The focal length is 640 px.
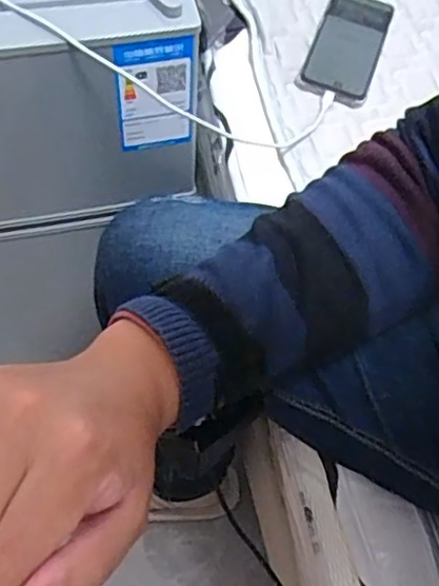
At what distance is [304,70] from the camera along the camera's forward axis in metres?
0.740

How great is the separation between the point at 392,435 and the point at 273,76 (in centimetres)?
45.1

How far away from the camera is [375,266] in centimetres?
37.8

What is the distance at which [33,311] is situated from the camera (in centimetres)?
96.1

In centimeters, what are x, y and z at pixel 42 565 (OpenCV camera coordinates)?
(-6.6, 10.3, 23.0)

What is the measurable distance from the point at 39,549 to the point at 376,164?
0.296m

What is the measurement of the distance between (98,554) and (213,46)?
0.651 metres

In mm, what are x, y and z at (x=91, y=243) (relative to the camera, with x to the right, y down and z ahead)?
(-180, -63, 910)

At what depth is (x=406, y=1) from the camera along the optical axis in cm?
83.8

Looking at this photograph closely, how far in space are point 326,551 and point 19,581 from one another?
0.339 m

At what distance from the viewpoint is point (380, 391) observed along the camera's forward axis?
1.456 feet

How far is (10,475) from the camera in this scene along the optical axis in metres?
0.233

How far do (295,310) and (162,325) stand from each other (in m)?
0.075

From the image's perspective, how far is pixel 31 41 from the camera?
51.3 cm

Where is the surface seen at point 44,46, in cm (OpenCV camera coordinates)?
(-13.5, -18.6, 51.7)

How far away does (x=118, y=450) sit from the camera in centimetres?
25.8

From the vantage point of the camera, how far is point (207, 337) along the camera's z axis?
1.125 feet
